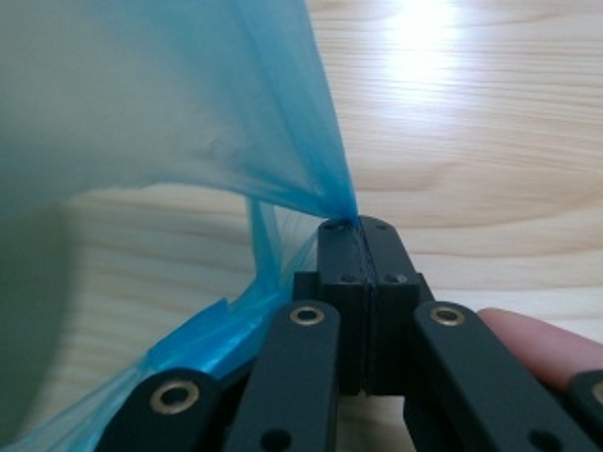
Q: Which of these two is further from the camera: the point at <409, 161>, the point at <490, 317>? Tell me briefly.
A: It would be the point at <409, 161>.
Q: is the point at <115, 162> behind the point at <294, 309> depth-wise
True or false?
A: True.
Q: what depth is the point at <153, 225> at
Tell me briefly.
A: 13.2 centimeters or so.
